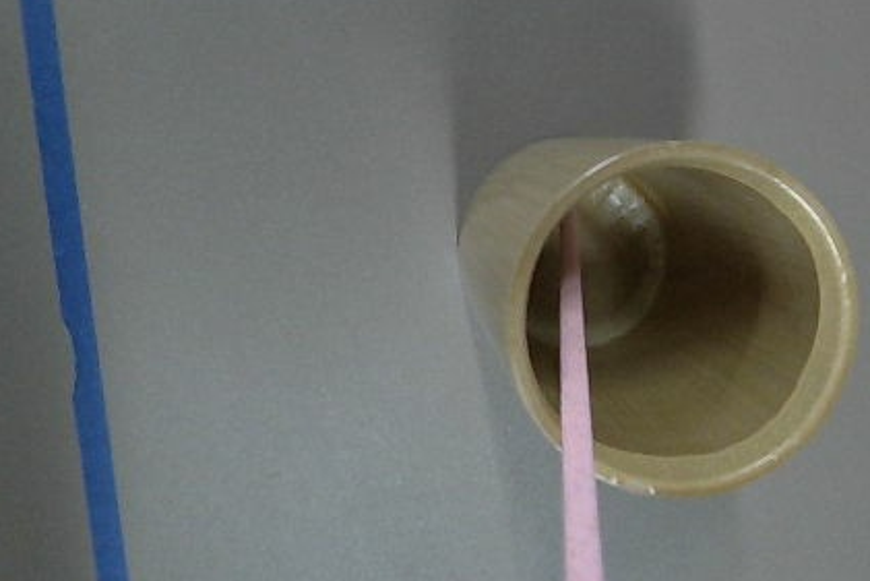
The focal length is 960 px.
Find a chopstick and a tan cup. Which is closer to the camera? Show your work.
Chopstick: at (581, 507), depth: about 18.4 cm
Tan cup: at (757, 422), depth: about 22.7 cm
Depths: 18.4 < 22.7
Closer to the camera: chopstick
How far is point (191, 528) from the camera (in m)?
0.33
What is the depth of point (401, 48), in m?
0.32
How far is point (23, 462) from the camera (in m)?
0.32
